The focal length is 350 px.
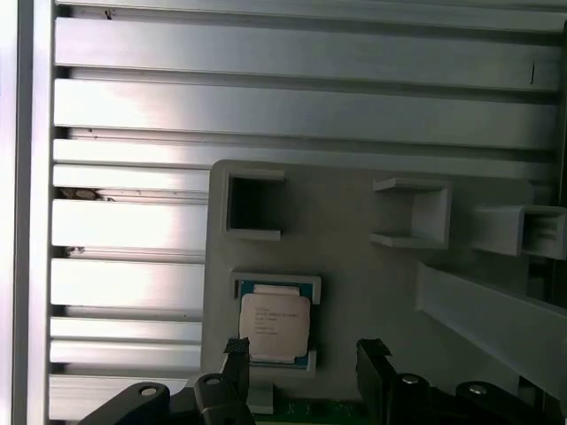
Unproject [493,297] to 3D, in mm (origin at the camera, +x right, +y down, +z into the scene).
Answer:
(95, 37, 156)

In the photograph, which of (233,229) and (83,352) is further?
(83,352)

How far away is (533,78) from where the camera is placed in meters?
0.236

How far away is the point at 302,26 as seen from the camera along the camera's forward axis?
9.13 inches

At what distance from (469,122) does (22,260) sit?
12.44 inches

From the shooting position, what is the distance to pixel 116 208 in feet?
0.764

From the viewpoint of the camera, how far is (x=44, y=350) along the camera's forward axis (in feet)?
0.770

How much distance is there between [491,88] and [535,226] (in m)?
0.098

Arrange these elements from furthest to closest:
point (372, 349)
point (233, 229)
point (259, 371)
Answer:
point (259, 371), point (233, 229), point (372, 349)

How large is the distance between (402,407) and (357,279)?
0.136 m

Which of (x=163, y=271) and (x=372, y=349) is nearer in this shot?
(x=372, y=349)

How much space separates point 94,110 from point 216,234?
0.380ft

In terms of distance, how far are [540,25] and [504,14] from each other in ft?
0.085

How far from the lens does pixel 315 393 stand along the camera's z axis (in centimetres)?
23.4

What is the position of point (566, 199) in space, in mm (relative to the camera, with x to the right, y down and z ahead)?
(183, -11, 224)

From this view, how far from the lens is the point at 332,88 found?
0.768 feet

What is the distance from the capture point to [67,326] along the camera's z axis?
0.236 m

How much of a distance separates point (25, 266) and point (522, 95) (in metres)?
0.357

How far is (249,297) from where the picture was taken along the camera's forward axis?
216 mm

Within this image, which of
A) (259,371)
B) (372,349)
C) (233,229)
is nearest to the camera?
(372,349)

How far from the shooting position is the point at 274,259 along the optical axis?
0.230 meters

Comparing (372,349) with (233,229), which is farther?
(233,229)

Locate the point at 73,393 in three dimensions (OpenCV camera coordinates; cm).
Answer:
(-14.4, 12.1, 23.7)
